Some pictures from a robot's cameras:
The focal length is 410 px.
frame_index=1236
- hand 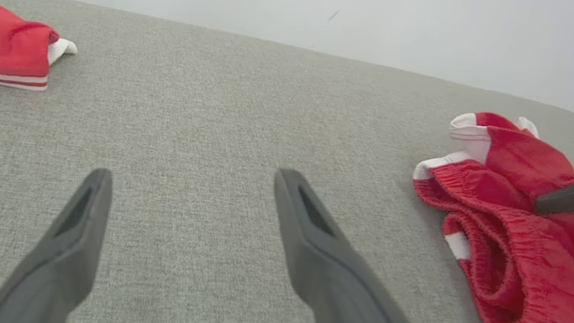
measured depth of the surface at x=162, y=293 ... 181 mm
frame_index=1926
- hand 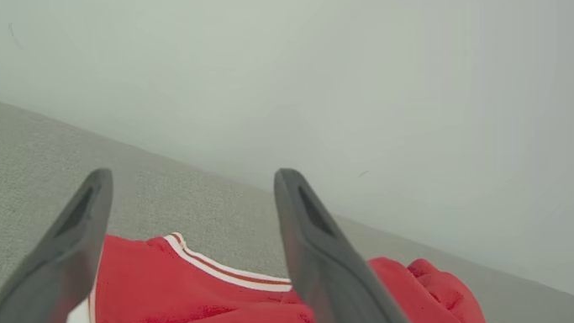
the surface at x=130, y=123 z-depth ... 576 mm
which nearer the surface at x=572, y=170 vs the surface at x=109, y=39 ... the surface at x=109, y=39
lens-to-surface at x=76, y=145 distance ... 378 mm
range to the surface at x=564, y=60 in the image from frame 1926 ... 642 mm
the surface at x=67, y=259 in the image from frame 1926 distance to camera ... 72 mm
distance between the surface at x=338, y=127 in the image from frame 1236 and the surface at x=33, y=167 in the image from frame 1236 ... 225 mm
